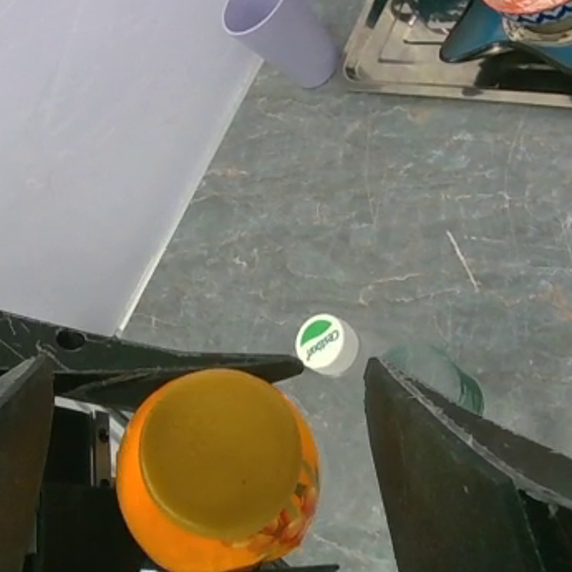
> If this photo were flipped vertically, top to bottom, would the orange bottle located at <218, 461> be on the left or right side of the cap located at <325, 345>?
left
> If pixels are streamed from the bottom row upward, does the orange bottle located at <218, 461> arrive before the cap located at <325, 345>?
yes
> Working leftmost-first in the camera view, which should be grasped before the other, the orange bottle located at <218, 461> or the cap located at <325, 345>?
the orange bottle
